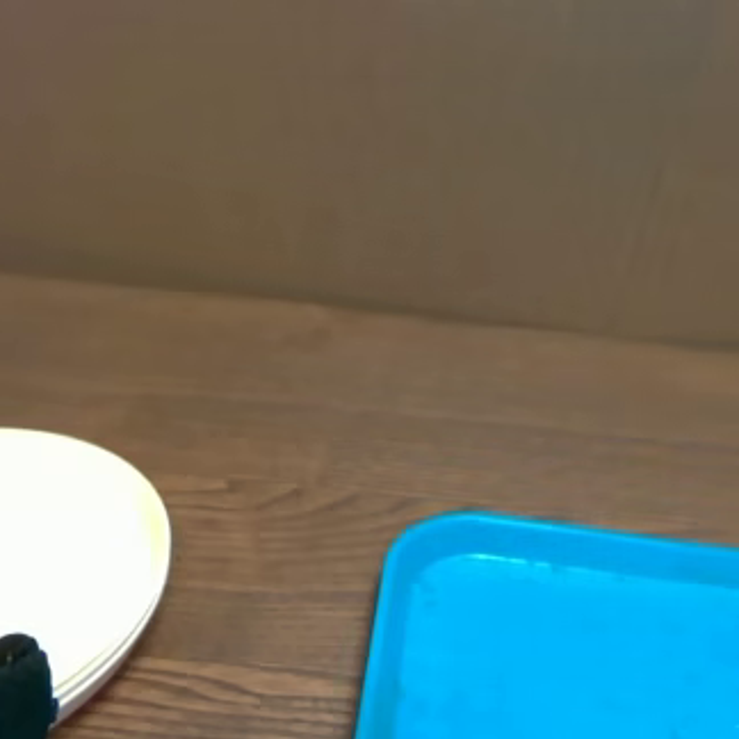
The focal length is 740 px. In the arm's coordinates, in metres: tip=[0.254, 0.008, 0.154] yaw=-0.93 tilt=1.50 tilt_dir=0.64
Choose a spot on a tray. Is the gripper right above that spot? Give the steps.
Tray: at (575, 642)
Where the gripper would land: below the picture
Offset right in the picture ≈ 0.091 m
Offset up in the picture ≈ 0.164 m
Picture right, in the arm's axes = (cos(yaw), sin(yaw)) = (cos(-0.93), sin(-0.93)) = (0.598, -0.802)
Picture up, in the arm's axes = (-sin(yaw), cos(yaw)) = (0.802, 0.598)
Move = offset right × picture right + offset up × picture up = 0.091 × (0.598, -0.802) + 0.164 × (0.802, 0.598) = (0.186, 0.025) m
Goal = tip + move = (0.254, 0.008) + (0.186, 0.025) = (0.440, 0.033) m
Distance to move = √(0.186² + 0.025²) = 0.188 m
Lined up (within 0.02 m)? 0.188 ≥ 0.02, so no
